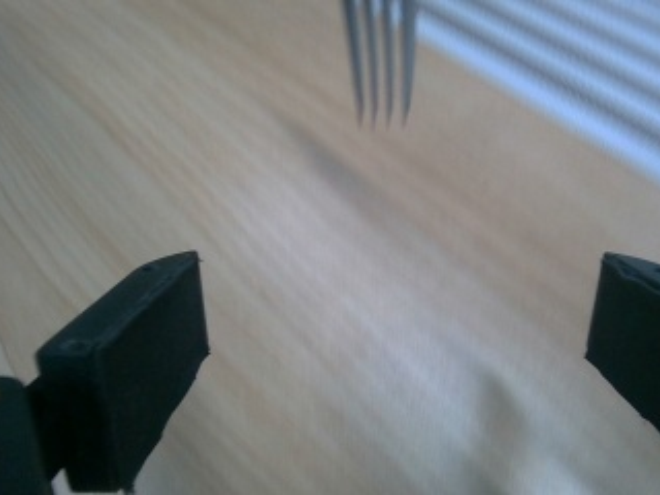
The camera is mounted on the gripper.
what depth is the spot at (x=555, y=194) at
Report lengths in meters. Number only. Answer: 0.162
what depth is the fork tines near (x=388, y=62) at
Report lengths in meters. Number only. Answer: 0.203
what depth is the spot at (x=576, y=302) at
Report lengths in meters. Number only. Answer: 0.141
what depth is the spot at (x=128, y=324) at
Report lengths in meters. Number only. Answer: 0.067
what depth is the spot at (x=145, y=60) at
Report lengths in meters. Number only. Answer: 0.212
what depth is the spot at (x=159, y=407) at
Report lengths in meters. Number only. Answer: 0.076
